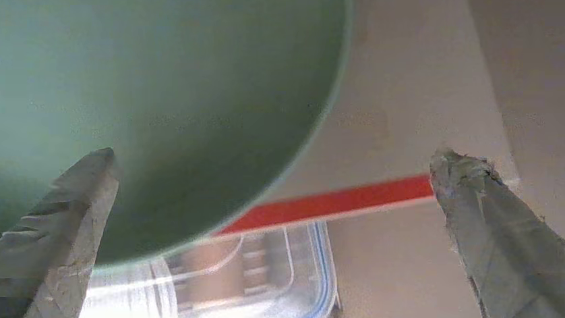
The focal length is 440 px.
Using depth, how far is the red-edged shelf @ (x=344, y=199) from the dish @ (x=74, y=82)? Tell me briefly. Roughly 12.0 centimeters.
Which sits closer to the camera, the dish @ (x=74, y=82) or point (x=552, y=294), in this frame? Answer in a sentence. Point (x=552, y=294) is closer.
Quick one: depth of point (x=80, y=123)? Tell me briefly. Around 16.8 centimeters.
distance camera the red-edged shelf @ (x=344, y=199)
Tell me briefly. Around 18.0 centimeters.
